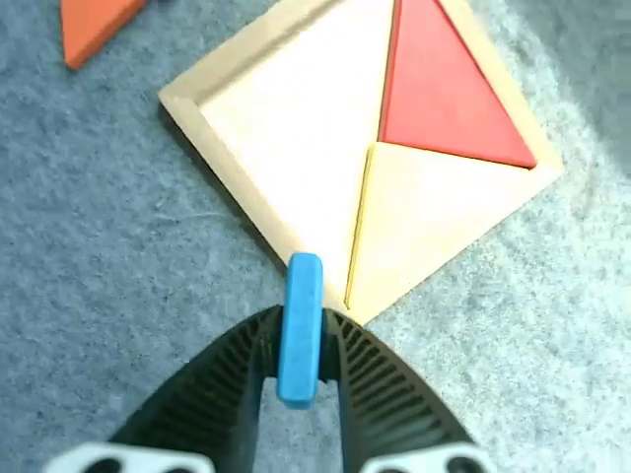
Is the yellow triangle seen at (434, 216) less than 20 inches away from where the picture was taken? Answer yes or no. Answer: Yes.
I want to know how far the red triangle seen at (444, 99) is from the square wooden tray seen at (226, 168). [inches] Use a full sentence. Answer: As the crow flies, the red triangle seen at (444, 99) to the square wooden tray seen at (226, 168) is 3.6 inches.
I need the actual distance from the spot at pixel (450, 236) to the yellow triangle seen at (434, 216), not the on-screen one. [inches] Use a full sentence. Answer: The direct distance between the spot at pixel (450, 236) and the yellow triangle seen at (434, 216) works out to 0.5 inches.
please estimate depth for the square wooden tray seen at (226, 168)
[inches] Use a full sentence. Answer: The range from the camera to the square wooden tray seen at (226, 168) is 6.9 inches.
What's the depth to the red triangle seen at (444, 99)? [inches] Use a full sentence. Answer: The estimated depth of the red triangle seen at (444, 99) from the camera is 7.1 inches.
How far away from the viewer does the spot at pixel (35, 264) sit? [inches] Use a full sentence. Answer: In this image, the depth of the spot at pixel (35, 264) is roughly 6.9 inches.
